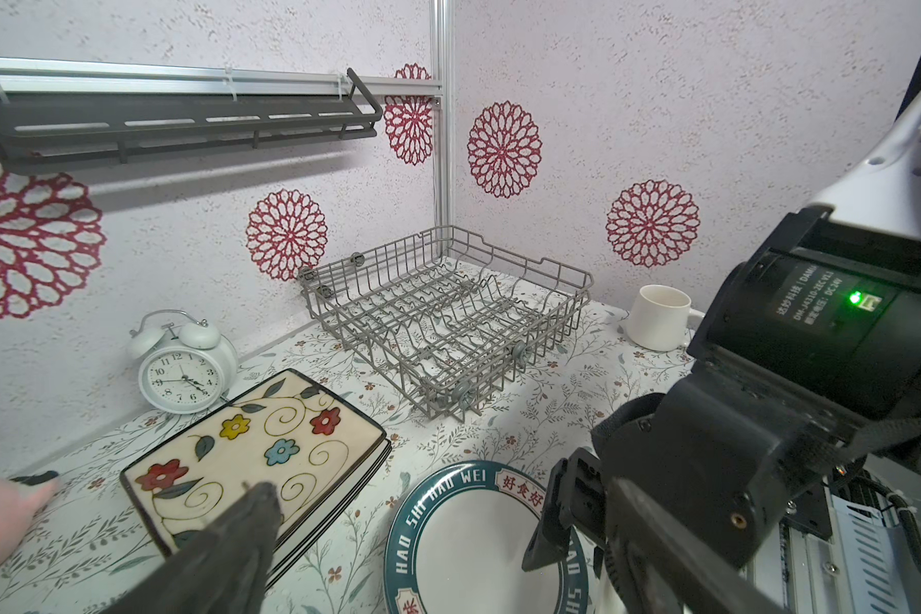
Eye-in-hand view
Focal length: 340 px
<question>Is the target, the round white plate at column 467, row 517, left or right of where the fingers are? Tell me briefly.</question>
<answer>Right, as far as I can tell.</answer>
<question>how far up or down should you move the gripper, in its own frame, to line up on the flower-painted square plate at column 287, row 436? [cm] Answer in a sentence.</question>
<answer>The gripper should go 24 centimetres down.</answer>
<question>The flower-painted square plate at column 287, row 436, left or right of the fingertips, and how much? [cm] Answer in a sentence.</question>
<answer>It comes to 19 centimetres to the left.</answer>
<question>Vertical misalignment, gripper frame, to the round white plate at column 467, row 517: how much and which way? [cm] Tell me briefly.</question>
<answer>About 27 centimetres down.</answer>
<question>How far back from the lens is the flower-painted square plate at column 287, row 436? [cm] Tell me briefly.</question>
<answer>Roughly 43 centimetres.</answer>
